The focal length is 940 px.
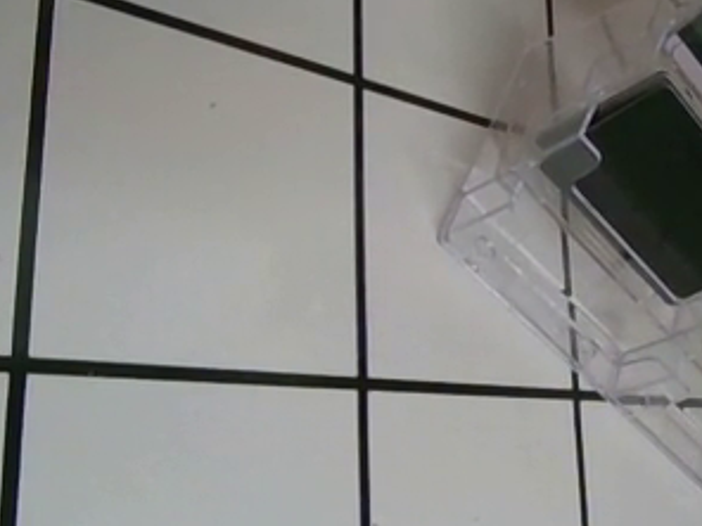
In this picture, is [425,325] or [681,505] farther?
[681,505]

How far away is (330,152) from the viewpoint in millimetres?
301

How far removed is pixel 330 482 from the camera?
0.907ft

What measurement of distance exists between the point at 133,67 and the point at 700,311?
21.9 cm

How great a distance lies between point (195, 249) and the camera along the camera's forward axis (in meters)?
0.266

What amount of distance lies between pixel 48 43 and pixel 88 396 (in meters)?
0.091

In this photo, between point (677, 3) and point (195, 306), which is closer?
point (195, 306)

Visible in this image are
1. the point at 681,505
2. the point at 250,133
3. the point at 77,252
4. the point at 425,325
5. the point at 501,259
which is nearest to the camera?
the point at 77,252

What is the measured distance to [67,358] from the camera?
0.240m

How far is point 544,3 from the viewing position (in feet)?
1.258

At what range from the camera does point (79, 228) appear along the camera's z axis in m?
0.249

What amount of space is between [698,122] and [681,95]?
0.011m

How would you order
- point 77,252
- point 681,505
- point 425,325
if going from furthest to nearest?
point 681,505 > point 425,325 > point 77,252

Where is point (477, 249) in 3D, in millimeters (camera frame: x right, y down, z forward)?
(45, -5, 329)

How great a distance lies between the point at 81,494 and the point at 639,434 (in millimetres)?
221

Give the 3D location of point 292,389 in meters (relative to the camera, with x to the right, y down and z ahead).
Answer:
(-0.016, 0.036, 0.275)

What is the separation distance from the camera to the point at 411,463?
0.295 meters

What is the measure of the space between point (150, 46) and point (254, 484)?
0.124 m

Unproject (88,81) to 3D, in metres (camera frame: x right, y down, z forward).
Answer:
(-0.067, -0.048, 0.258)

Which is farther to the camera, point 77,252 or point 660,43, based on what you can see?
point 660,43

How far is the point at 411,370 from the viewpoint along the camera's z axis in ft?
0.991

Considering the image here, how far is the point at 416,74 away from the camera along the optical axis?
0.331 metres

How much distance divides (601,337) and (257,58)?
16.9cm
